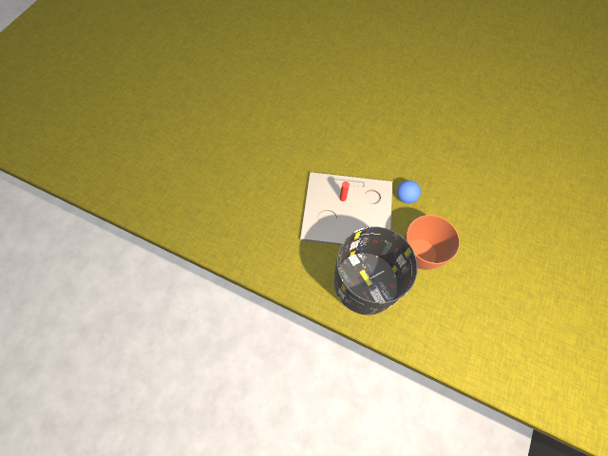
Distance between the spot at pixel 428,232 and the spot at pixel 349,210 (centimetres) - 13.6 cm
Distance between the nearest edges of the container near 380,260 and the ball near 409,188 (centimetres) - 10.3 cm
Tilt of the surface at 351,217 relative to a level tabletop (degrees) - 0 deg
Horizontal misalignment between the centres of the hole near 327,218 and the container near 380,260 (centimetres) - 12.5 cm
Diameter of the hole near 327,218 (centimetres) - 3.4 cm
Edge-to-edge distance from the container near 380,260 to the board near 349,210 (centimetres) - 0.8 cm
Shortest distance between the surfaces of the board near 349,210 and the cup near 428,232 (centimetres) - 2.2 cm
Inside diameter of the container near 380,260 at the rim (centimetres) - 10.6 cm
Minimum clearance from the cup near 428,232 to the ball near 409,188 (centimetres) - 5.3 cm
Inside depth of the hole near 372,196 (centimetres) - 0.6 cm
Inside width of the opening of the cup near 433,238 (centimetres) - 7.5 cm
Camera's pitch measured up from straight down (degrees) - 23 deg
